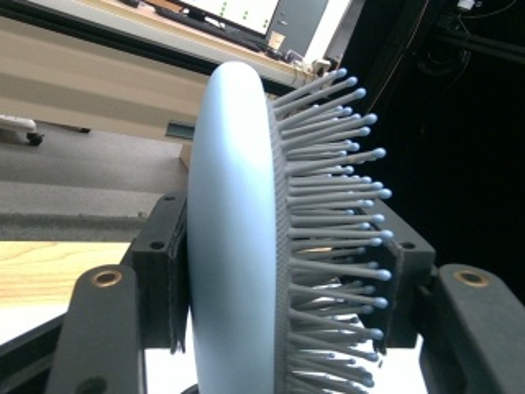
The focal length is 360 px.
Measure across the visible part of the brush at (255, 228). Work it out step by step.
Physical size ≈ 4.6 cm
Opposite edges: (189, 228), (379, 228)
Apparent size = 379 − 189 = 190 px
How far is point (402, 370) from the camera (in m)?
0.335
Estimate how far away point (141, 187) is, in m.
1.672
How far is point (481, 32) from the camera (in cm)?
110.0
